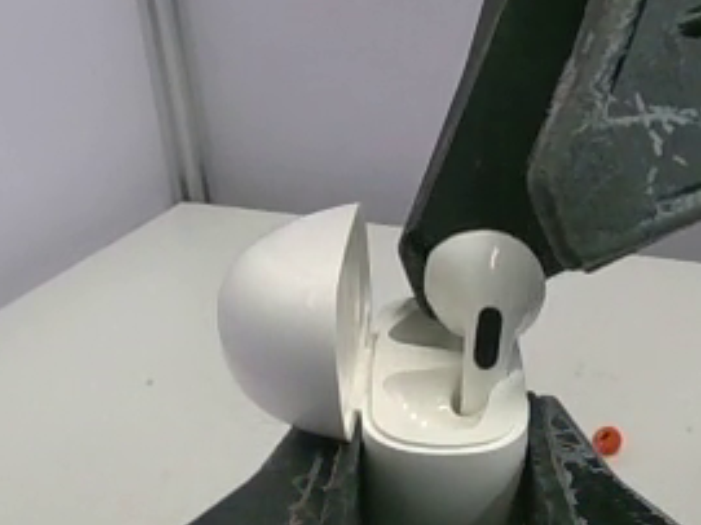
Between the surface at (x=213, y=53) and the surface at (x=63, y=55), the distance is 14.1 cm.
Measured from the camera, the surface at (x=213, y=53) is 93.6 cm away.
The actual distance between the surface at (x=285, y=94) and the surface at (x=231, y=257) is close to 16.9 cm.
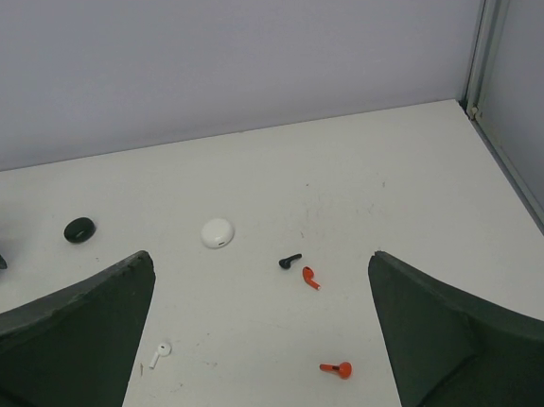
Between the surface at (x=330, y=132) and the surface at (x=33, y=92), the distance is 57.6 cm.
Measured from the camera, the surface at (x=279, y=388) is 37.5 cm away.
The actual distance between the surface at (x=279, y=388) and the surface at (x=236, y=244) is close to 21.2 cm.
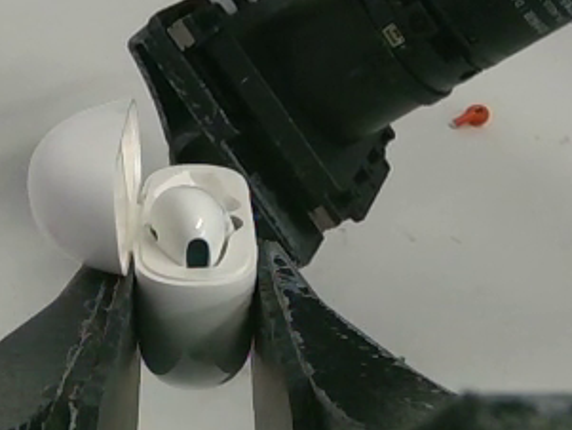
Between the surface at (x=120, y=396) and the surface at (x=103, y=206), the distance is 2.9 cm.
Measured from the camera, the surface at (x=388, y=231) is 43.2 cm away.
The actual distance between the surface at (x=548, y=212) and the surface at (x=202, y=210) is close to 41.6 cm.
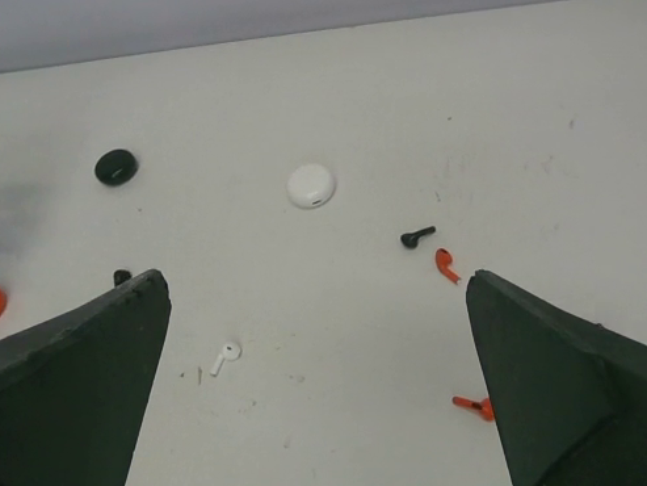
Between the surface at (x=495, y=104) and the surface at (x=214, y=61), the distance is 37.9 cm.
Measured from the camera, the surface at (x=240, y=181) is 54.7 cm away.
The actual distance between the surface at (x=631, y=322) and the surface at (x=532, y=24) is close to 36.8 cm.
